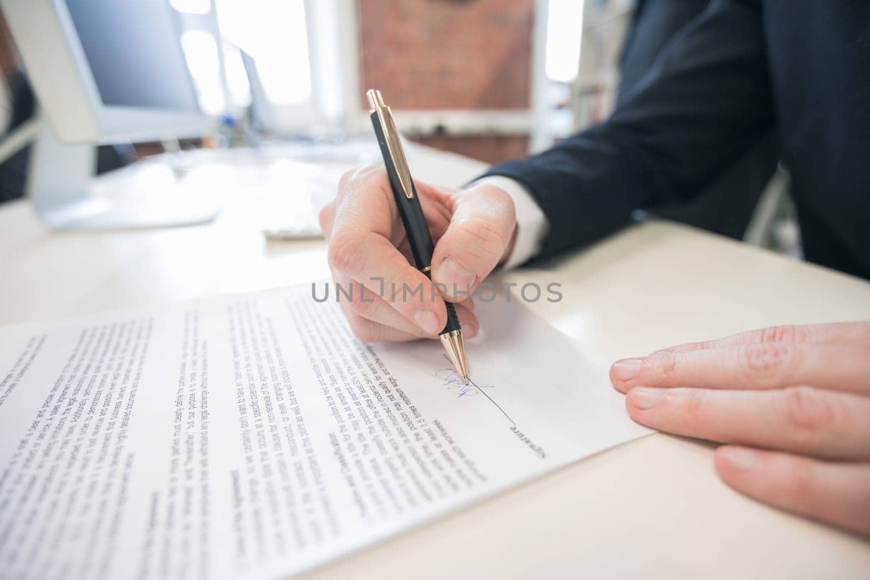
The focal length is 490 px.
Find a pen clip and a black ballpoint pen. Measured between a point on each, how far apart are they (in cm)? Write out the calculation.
Pen clip: pixel (391, 141), depth ≈ 21.2 cm
Black ballpoint pen: pixel (412, 219), depth ≈ 21.2 cm
Offset across the image ≈ 3.5 cm
Depth offset = 21.2 - 21.2 = 0.0 cm
Straight-line distance = √(offset across the image² + depth offset²) = √(3.5² + 0.0²) = 3.5 cm
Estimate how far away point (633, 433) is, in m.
0.163
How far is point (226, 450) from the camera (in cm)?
15.6
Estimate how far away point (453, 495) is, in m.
0.141
